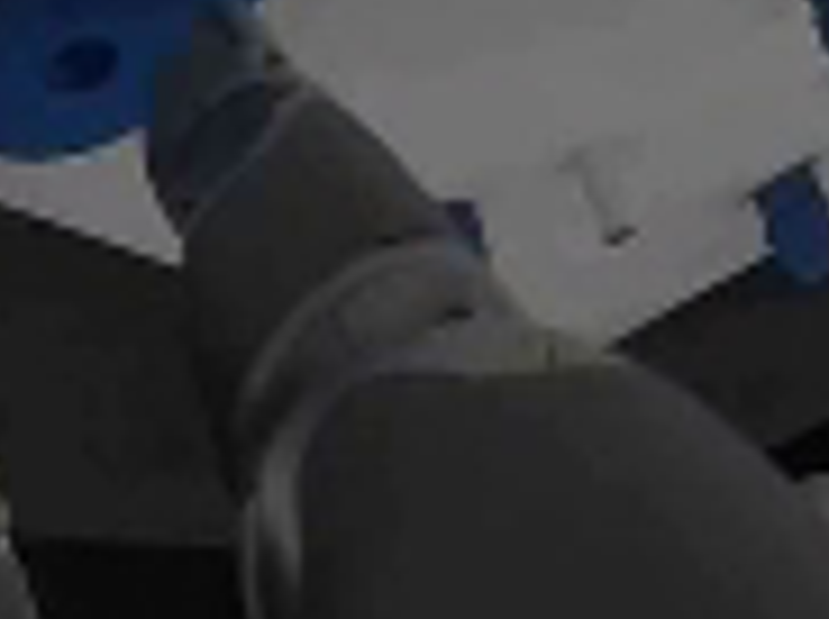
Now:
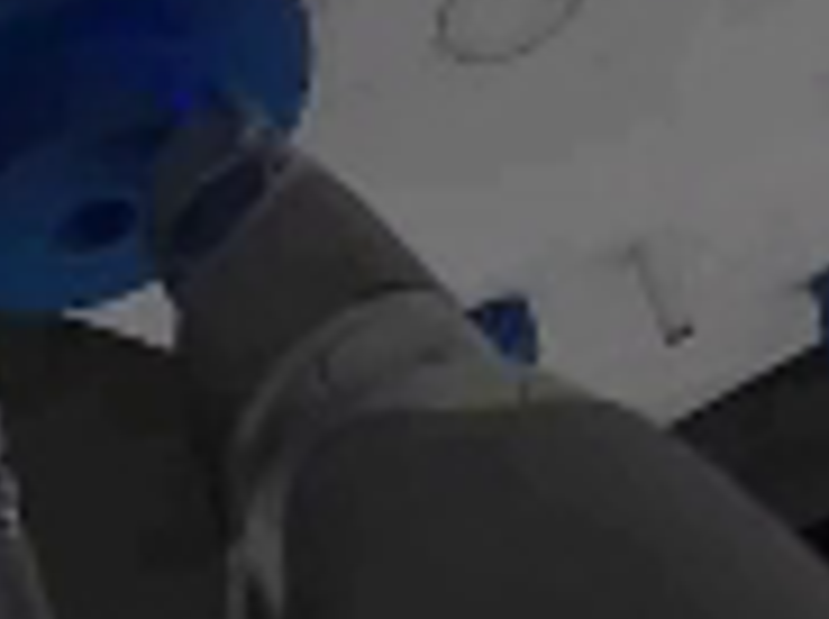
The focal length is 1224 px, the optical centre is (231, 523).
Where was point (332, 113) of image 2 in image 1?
[296, 6]
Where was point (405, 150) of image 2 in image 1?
[357, 48]
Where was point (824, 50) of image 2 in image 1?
out of view
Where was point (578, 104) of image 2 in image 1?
[513, 8]
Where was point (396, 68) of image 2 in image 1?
out of view
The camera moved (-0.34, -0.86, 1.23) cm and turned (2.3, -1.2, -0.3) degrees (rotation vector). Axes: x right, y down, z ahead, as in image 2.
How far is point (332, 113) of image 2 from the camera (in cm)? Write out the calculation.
Match in image 1: (296, 6)
Lens distortion: too large to triangulate
Estimated depth ≈ 17.9 cm
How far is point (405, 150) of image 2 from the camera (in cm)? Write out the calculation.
Match in image 1: (357, 48)
Lens distortion: too large to triangulate
Estimated depth ≈ 19.5 cm
